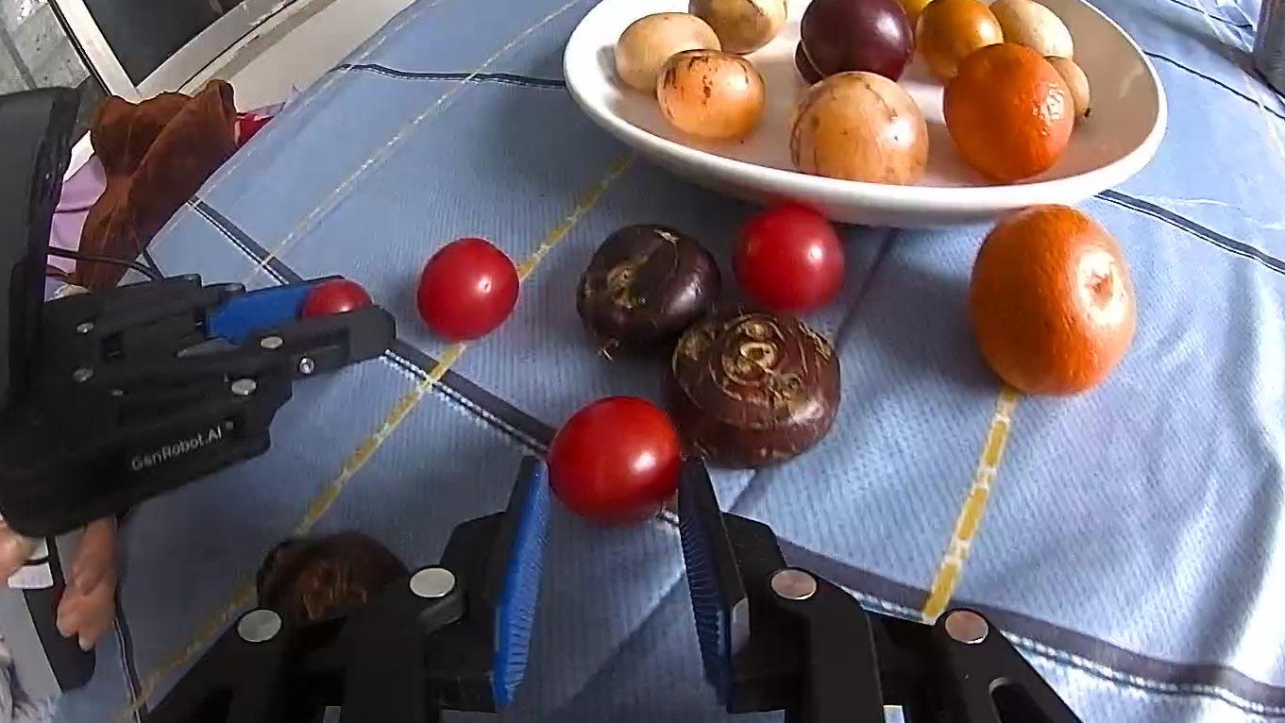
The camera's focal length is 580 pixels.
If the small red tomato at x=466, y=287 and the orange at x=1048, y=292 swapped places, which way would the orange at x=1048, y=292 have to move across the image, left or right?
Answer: left
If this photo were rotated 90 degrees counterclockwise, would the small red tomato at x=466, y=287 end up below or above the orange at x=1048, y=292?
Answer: below
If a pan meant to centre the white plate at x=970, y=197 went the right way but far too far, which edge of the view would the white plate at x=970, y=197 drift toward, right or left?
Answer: left
